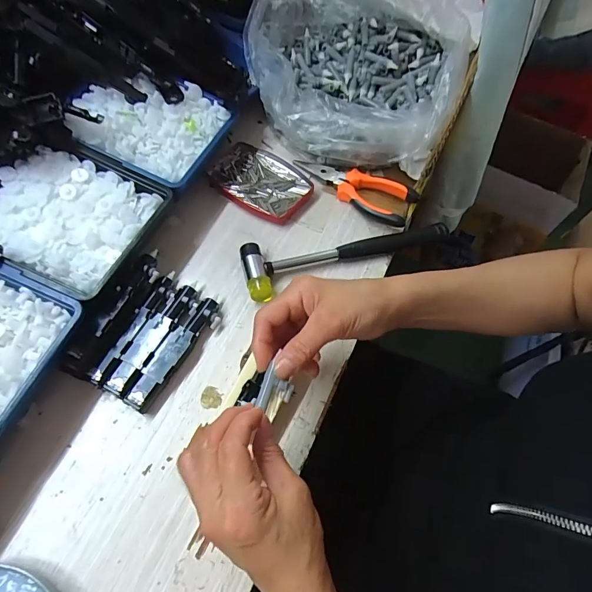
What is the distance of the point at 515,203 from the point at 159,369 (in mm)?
848

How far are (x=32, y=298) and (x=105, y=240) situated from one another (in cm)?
8.2

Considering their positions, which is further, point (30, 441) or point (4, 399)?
point (30, 441)

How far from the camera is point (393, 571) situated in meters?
0.321

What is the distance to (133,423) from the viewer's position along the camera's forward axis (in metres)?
0.343

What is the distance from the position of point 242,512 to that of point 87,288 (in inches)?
9.78

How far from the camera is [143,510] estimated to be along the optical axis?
0.311 m

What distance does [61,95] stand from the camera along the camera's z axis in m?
0.423

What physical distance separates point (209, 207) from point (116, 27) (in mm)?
213

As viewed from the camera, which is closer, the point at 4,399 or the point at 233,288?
the point at 4,399

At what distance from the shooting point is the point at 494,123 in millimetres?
465

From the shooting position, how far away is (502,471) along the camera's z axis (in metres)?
0.337

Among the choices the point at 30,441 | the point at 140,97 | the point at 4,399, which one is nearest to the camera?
the point at 4,399

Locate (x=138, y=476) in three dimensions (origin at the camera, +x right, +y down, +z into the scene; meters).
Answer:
(-0.131, 0.151, 0.323)

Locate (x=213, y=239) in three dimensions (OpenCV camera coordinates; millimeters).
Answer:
(-93, -64, 439)

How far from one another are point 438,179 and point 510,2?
0.201 metres

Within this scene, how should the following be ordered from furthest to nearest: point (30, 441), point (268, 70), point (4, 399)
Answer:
point (268, 70)
point (30, 441)
point (4, 399)

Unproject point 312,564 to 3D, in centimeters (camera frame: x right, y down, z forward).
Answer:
(0.9, 15.1, 21.8)

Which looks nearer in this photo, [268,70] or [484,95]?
[484,95]

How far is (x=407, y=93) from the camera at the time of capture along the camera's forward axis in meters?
0.488

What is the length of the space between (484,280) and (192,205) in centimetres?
33.0

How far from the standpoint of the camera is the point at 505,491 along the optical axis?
330 mm

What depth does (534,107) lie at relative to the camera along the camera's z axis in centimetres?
101.7
